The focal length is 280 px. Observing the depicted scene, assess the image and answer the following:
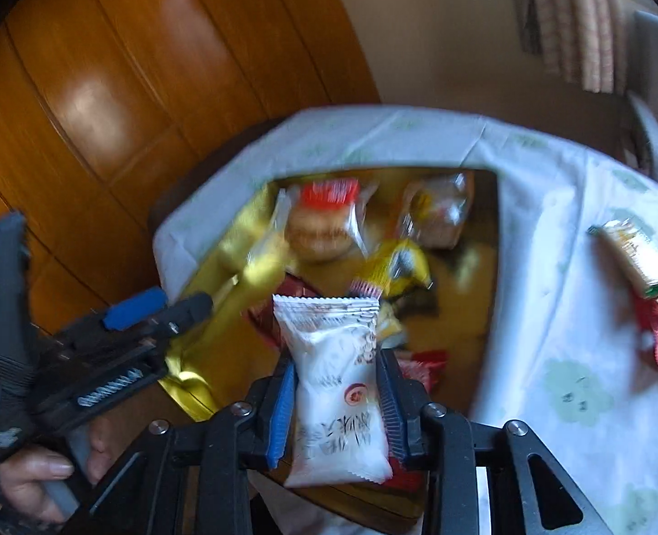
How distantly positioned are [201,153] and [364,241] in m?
1.12

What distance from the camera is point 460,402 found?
0.15m

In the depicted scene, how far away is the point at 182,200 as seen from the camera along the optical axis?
656mm

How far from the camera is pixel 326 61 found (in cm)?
123.5

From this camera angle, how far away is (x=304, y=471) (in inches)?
3.27

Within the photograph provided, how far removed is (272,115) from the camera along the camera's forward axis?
1209 mm

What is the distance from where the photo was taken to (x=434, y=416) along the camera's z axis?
0.07m

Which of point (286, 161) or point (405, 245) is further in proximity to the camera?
point (286, 161)

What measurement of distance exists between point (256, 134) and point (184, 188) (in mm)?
267

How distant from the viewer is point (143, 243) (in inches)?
40.76

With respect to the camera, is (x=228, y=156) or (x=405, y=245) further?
(x=228, y=156)

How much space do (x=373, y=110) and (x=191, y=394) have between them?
1.963ft

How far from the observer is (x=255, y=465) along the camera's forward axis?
6.0cm

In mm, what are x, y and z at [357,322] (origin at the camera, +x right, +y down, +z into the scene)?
(12, 22, 112)

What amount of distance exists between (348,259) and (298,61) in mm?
1375

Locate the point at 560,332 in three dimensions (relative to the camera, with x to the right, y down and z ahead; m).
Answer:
(0.172, 0.046, 0.151)

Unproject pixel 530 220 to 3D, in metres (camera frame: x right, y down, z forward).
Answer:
(0.190, -0.048, 0.213)

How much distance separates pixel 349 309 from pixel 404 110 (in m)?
0.51

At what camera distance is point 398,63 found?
125.0 centimetres

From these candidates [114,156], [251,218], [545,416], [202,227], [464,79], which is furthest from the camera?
[464,79]

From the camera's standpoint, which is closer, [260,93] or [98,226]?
[98,226]

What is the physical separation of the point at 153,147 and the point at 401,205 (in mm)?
1112

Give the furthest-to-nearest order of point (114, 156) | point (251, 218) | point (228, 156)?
point (114, 156) → point (228, 156) → point (251, 218)
